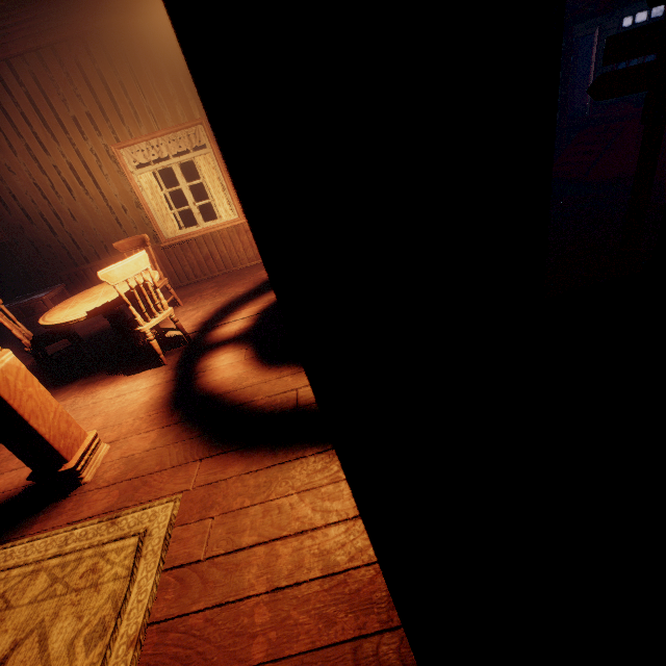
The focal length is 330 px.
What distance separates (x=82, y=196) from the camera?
5.61m

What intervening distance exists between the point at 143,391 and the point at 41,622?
204 centimetres

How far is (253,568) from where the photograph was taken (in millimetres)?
1729

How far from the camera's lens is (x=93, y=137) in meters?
5.24

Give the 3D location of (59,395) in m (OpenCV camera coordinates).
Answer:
(-3.22, 0.74, 3.92)

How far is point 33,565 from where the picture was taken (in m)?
2.04

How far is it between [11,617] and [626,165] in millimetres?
13189

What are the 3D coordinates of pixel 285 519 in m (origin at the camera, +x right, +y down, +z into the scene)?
(-0.27, 1.07, 1.91)

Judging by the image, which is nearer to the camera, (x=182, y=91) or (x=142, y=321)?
(x=142, y=321)

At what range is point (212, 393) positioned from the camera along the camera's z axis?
3.15m

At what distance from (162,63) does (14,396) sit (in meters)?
5.16

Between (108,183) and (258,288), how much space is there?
316 centimetres

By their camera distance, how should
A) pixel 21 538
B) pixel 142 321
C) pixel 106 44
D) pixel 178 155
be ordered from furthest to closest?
pixel 178 155 → pixel 106 44 → pixel 142 321 → pixel 21 538

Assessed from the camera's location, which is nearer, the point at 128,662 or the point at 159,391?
the point at 128,662

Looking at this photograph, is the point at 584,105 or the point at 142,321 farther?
the point at 584,105

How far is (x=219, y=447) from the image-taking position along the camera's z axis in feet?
8.30

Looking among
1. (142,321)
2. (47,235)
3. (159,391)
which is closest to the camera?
(159,391)

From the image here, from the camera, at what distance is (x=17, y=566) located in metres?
2.07

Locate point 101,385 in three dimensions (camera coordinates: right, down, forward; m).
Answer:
(-2.69, 0.61, 3.88)

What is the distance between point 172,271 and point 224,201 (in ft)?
5.56

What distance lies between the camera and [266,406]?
2.79 metres

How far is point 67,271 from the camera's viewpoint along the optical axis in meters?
6.16

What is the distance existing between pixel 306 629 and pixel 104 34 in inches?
279
